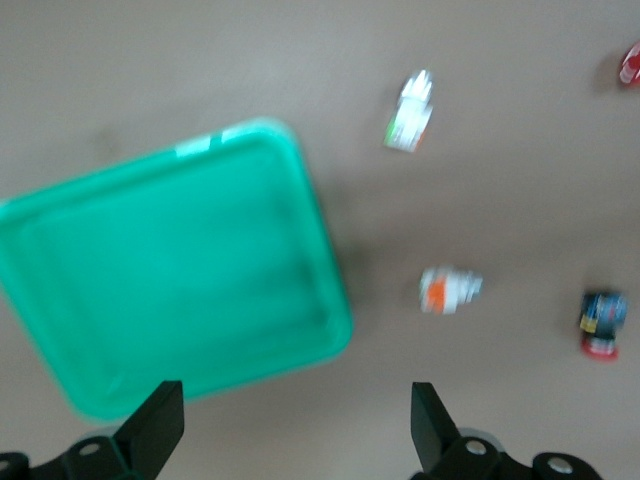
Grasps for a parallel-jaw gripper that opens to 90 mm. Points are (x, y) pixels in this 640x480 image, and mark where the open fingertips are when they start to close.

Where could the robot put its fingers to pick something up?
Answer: [[442, 322], [453, 254]]

